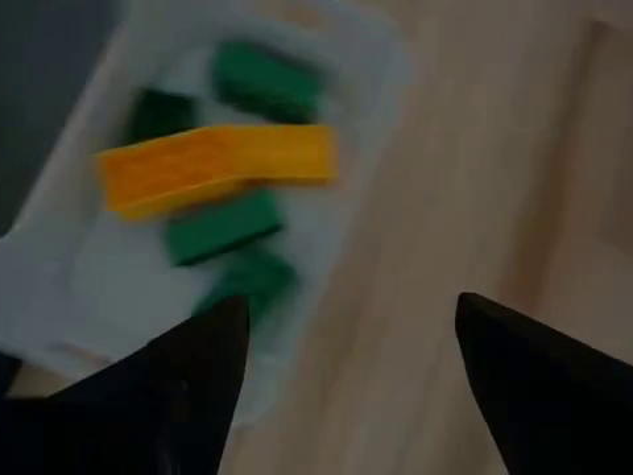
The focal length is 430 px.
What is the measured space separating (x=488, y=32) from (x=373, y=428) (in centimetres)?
26.1

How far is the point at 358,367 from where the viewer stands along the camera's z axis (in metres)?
0.247

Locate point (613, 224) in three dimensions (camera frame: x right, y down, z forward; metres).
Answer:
(0.190, -0.008, 0.268)

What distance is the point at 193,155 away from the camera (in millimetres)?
209

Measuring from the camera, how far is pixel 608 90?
0.919 feet

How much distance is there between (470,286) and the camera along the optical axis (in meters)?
0.258

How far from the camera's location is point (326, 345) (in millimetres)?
248

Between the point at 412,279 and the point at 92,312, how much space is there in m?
0.184

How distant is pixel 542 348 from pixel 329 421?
0.193 metres

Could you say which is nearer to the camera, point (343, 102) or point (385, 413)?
point (385, 413)

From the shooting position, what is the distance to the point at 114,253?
0.243 m

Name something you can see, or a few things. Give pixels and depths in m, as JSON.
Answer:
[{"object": "long orange block", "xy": [215, 164], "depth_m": 0.213}]

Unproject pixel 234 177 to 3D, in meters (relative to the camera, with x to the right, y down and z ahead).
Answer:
(-0.042, -0.030, 0.218)

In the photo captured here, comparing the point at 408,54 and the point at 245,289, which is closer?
the point at 245,289

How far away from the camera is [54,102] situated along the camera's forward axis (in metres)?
0.254

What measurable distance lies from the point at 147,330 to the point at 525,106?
27.1 cm

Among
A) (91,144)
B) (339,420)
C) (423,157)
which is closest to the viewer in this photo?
(91,144)

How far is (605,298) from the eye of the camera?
0.858 ft
